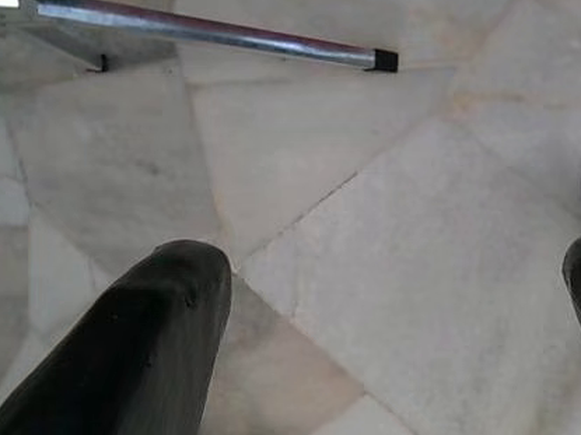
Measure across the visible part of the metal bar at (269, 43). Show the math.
True size ≈ 35.0 cm
Edge pixels: (36, 2), (396, 66)
Size in pixels = √((396 − 36)² + (66 − 2)²) = 366 px
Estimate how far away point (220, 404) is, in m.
0.759
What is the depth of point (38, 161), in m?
0.801
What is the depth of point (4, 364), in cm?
88.3
